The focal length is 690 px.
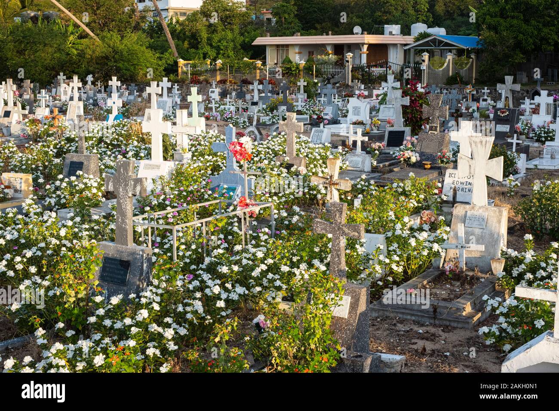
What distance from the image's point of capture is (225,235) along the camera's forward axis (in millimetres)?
9039

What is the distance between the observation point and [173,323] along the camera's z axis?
6.27m

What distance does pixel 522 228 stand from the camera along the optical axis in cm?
1047

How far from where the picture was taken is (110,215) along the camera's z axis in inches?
422

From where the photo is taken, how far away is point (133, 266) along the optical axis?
7262mm

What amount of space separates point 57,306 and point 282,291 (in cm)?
216

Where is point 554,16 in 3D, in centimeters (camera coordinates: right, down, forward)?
(1544, -1063, 3862)

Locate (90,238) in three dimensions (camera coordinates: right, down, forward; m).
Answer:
(-2.36, 0.42, 8.59)

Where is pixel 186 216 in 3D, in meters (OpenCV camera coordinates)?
(-1.24, 0.15, 9.20)

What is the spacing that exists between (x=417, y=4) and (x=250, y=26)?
13263mm

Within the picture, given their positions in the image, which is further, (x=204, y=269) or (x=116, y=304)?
(x=204, y=269)

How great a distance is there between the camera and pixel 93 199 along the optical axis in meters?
11.2

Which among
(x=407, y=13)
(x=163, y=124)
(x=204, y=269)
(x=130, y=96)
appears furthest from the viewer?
(x=407, y=13)

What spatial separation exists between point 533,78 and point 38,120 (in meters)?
31.8

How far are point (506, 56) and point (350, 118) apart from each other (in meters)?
21.0

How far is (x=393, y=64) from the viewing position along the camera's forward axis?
152 feet

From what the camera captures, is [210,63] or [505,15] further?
[210,63]

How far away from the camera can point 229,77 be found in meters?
45.6

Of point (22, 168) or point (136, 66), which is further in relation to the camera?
point (136, 66)

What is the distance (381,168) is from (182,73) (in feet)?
109

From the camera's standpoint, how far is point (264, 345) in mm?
5680

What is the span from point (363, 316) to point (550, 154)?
12.3 meters
